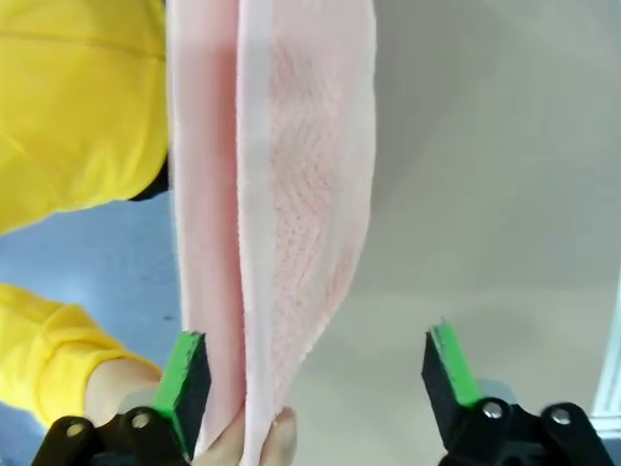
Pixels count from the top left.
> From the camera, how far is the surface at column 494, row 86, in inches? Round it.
18 inches
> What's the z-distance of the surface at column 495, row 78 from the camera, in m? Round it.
0.46 meters
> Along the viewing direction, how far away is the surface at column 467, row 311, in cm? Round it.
52 centimeters
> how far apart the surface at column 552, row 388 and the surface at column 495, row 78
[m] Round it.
0.40 meters
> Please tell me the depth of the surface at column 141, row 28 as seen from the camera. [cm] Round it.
53 centimeters
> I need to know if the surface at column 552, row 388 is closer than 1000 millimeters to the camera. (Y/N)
Y
